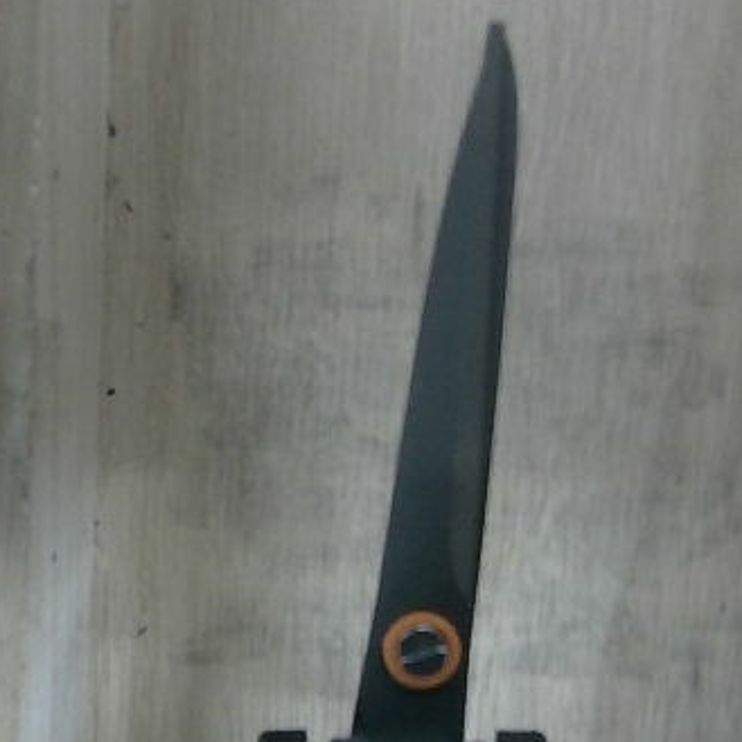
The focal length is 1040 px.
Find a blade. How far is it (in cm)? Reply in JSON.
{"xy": [411, 720], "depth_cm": 14.0}
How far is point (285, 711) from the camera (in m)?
0.219
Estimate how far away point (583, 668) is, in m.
0.210
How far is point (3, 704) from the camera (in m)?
0.186
